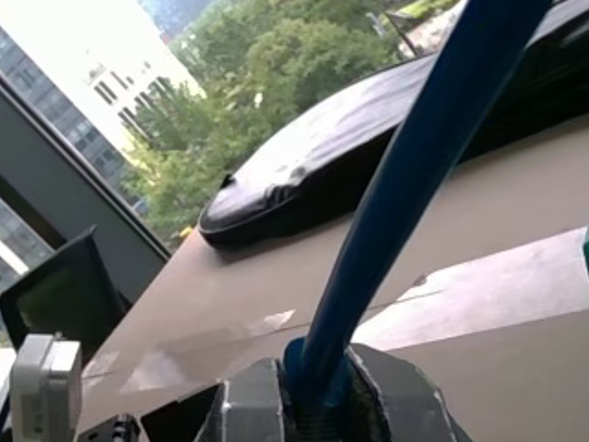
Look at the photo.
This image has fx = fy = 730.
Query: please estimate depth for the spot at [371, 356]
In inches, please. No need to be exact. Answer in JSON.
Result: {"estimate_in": 4}
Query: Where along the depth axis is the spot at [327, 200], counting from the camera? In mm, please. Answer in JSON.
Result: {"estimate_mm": 592}
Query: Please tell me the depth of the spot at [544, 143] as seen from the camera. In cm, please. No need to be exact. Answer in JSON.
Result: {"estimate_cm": 45}
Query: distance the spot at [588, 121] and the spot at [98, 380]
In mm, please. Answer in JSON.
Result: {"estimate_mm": 482}
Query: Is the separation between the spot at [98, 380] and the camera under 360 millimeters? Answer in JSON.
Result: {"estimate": false}
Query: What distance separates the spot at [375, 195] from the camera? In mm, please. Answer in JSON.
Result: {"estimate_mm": 70}
